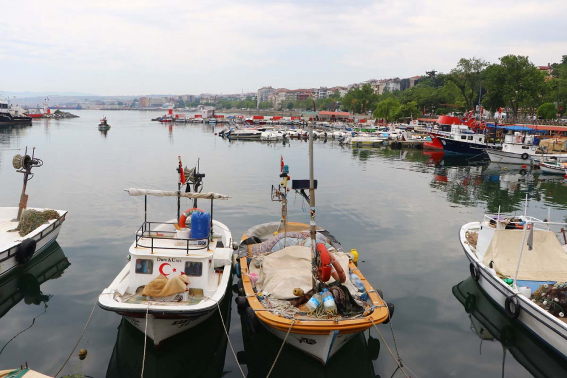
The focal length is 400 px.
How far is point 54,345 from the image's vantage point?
11633 mm

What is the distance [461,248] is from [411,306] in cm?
772

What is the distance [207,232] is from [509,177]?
43.4 m

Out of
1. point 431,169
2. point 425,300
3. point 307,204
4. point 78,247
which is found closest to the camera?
point 425,300

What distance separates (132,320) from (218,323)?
2866mm

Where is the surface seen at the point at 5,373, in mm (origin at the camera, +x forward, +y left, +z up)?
(8148, 5694, -3781)

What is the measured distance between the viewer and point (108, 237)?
20.6 m

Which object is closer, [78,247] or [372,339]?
[372,339]

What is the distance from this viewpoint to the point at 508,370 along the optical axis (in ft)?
37.3

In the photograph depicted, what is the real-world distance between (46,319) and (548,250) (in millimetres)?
17799

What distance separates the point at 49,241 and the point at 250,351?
40.7 ft

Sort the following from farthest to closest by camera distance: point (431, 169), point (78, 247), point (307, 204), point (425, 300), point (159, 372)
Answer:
1. point (431, 169)
2. point (307, 204)
3. point (78, 247)
4. point (425, 300)
5. point (159, 372)

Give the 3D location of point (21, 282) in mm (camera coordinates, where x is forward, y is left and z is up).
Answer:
(15711, 10351, -3701)

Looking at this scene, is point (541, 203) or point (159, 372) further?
point (541, 203)

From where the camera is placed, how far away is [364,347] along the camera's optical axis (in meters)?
12.2

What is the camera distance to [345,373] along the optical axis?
11.0 metres

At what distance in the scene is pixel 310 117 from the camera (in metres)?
11.3

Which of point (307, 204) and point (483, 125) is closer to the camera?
point (307, 204)

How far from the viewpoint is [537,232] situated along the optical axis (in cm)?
1480

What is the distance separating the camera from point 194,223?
1288 cm

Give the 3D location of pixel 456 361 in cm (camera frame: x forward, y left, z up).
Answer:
(1162, -505, -505)

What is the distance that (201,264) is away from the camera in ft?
40.2

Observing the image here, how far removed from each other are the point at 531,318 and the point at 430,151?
61154mm
